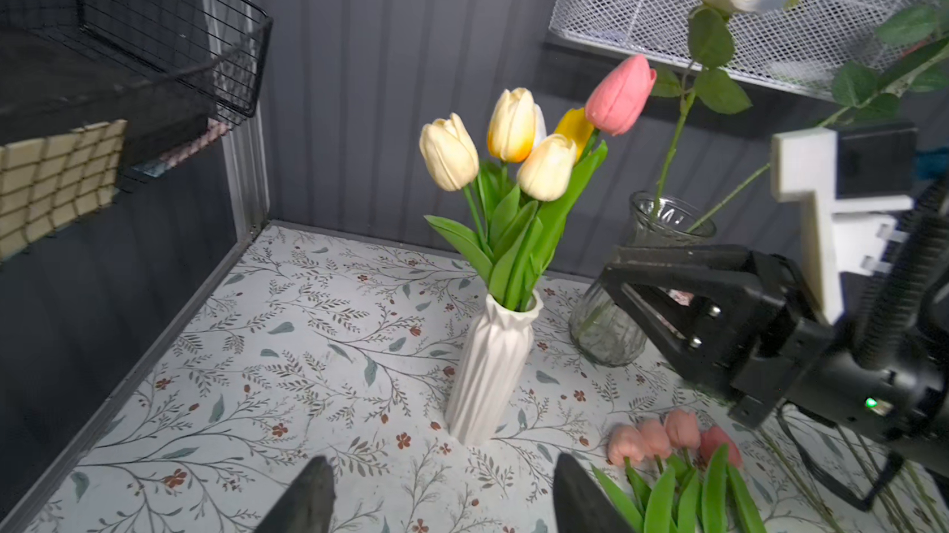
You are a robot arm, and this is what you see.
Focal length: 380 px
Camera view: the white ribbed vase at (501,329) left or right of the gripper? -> right
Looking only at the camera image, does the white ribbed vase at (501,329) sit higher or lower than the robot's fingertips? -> higher
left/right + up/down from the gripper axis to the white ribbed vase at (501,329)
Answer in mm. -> right by 54 / down by 112
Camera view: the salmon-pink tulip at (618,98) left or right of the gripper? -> right
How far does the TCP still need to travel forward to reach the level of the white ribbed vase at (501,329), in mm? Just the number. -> 203
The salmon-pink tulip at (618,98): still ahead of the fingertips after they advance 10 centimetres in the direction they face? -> yes
